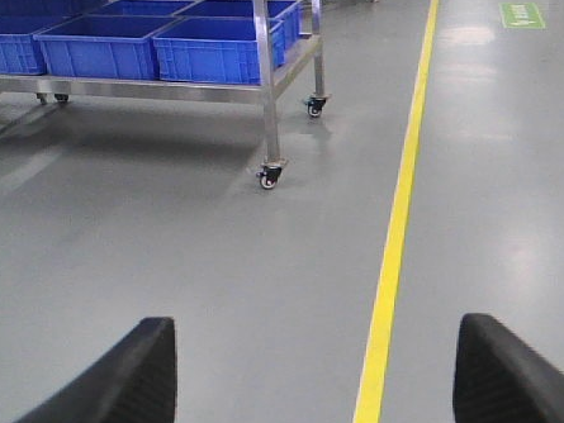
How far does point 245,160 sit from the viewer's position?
2646 mm

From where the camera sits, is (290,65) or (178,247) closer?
(178,247)

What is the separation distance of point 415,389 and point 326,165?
123.8cm

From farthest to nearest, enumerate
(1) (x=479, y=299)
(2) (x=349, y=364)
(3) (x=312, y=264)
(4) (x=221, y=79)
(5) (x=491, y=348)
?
(4) (x=221, y=79) → (3) (x=312, y=264) → (1) (x=479, y=299) → (2) (x=349, y=364) → (5) (x=491, y=348)

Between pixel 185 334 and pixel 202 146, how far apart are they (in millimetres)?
1265

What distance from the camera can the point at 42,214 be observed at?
2.36 metres

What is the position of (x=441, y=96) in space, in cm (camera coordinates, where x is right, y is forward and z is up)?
(81.0, 313.9, 58.3)

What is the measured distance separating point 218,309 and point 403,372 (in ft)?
1.83

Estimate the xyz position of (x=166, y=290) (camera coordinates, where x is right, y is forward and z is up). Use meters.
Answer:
(-0.342, 1.891, -0.236)

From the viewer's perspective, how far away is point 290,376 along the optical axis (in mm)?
1546

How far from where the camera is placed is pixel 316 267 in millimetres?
1937

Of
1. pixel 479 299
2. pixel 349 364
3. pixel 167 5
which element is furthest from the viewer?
pixel 167 5

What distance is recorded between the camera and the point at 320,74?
2.95m

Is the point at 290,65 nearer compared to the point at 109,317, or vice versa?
the point at 109,317

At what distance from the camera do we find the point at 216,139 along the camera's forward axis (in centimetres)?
285.1

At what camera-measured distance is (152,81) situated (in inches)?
94.28

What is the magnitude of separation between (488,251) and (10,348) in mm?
1408

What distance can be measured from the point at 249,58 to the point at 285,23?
32.1 cm

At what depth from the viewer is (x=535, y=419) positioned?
0.08m

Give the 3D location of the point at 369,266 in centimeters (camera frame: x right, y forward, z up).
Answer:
(27.0, 192.4, -17.1)

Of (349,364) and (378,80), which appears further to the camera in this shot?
(378,80)

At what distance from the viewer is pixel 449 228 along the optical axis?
81.75 inches

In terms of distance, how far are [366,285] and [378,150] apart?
0.95m
